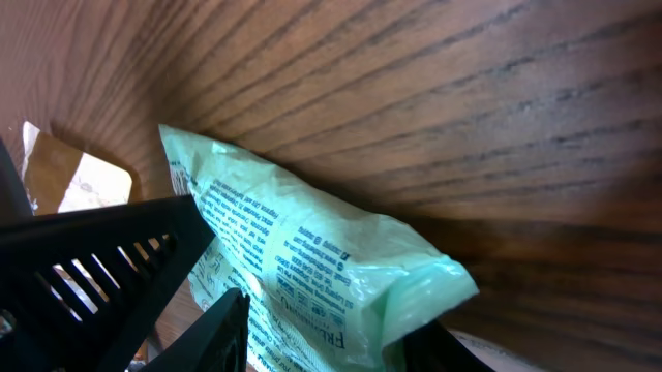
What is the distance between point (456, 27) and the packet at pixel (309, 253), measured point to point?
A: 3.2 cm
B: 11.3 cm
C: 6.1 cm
C
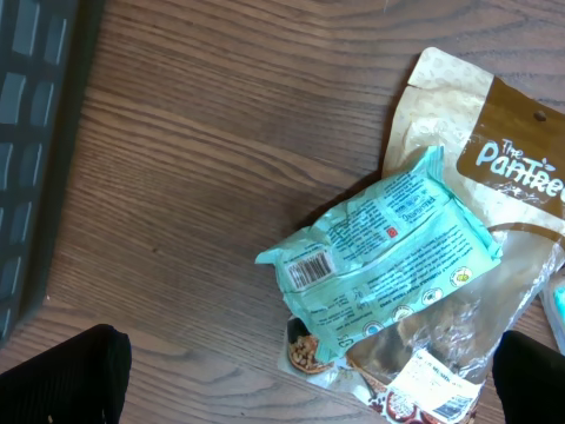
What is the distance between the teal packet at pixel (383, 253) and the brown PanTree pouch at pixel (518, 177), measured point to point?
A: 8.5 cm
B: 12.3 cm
A
